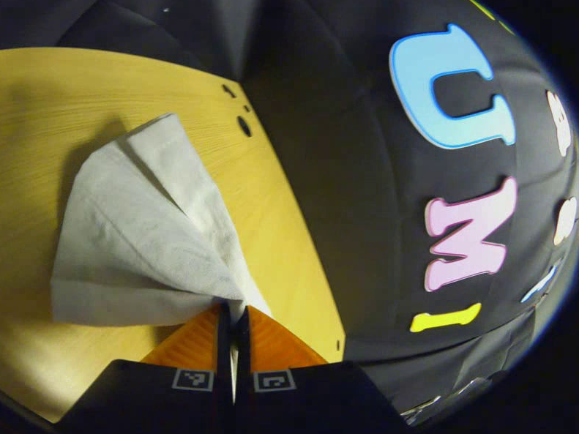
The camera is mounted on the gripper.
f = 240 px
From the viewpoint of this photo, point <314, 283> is 607 mm away.
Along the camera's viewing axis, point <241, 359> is 81 mm out.
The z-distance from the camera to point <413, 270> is 573 mm.
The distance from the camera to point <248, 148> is 436 mm.
